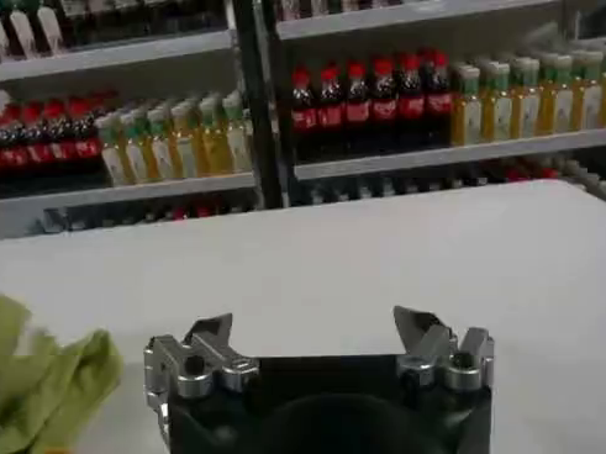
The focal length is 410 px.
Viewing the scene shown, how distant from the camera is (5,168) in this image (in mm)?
1190

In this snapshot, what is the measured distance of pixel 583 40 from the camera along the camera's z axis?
125.2 cm

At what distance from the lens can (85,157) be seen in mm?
1167

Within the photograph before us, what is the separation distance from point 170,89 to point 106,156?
35.1cm

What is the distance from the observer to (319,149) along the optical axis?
1.14m

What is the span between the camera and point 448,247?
1.530ft

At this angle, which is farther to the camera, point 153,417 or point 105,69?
point 105,69

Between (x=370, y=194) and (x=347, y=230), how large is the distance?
0.72 meters

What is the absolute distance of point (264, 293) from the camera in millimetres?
424

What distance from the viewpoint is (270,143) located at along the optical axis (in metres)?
1.02

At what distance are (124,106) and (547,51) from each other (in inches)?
48.34

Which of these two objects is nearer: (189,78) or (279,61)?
(279,61)

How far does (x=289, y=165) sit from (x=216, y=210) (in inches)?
12.63

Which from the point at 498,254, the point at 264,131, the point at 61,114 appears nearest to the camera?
the point at 498,254

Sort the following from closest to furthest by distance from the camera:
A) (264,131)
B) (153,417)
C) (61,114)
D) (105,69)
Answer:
(153,417) → (264,131) → (61,114) → (105,69)

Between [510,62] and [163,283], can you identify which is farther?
[510,62]

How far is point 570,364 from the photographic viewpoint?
284mm

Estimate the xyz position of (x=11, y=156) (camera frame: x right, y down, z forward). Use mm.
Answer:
(-833, -203, 1168)

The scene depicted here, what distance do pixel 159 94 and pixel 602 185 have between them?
1.38 m

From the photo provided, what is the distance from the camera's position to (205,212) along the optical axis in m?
1.24

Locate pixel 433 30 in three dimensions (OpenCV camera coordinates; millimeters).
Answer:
(407, -612, 1273)

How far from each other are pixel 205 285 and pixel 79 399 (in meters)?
0.18

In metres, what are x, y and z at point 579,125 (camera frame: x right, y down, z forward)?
(0.723, -0.266, 1.058)
